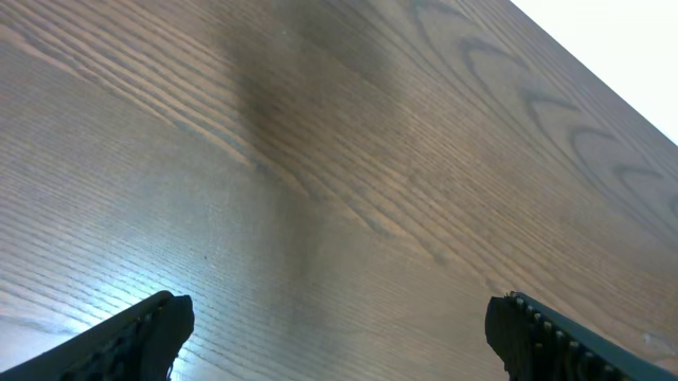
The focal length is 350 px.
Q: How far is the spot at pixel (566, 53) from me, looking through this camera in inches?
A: 18.7
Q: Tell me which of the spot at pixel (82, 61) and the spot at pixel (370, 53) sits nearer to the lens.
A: spot at pixel (82, 61)
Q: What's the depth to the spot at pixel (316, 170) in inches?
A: 13.7
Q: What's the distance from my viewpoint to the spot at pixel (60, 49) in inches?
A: 11.0
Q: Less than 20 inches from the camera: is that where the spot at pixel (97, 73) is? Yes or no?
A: Yes
